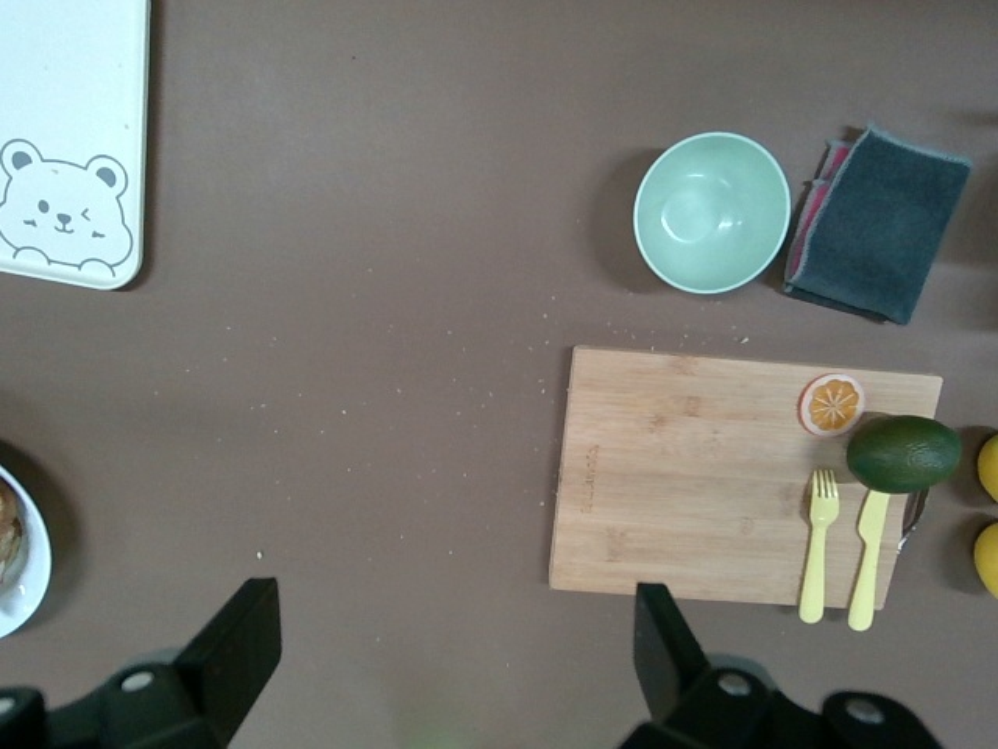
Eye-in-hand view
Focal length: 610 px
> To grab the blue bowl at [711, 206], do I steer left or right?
right
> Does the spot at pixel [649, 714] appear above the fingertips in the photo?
no
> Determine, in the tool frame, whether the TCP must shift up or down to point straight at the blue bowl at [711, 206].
up
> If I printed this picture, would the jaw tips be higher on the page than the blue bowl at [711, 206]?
no
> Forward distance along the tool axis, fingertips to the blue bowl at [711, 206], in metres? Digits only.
0.348
